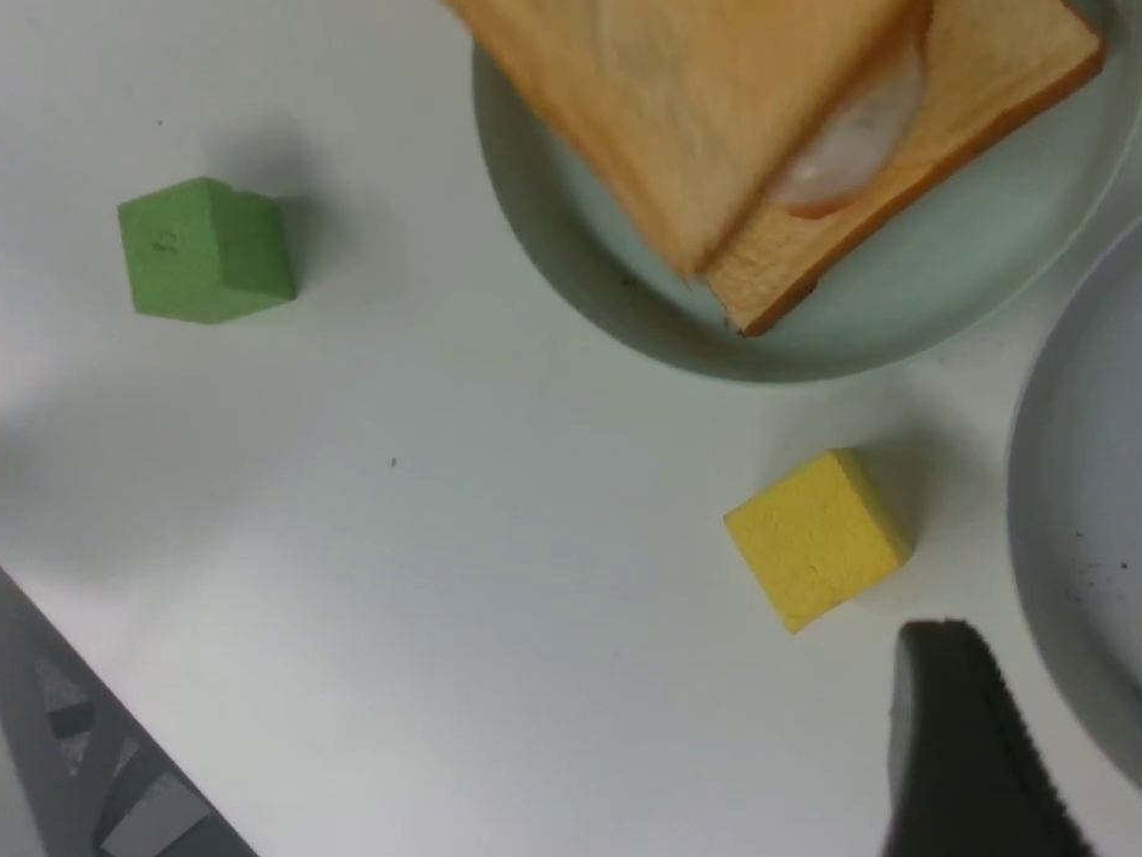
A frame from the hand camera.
[INFO] 3D dist the yellow cube at (x=818, y=535) to the green cube at (x=206, y=249): 20.6 centimetres.
[INFO] width of the yellow cube at (x=818, y=535) in scene: 3.8 centimetres.
[INFO] the green cube at (x=206, y=249)/the yellow cube at (x=818, y=535) farther from lens: The green cube.
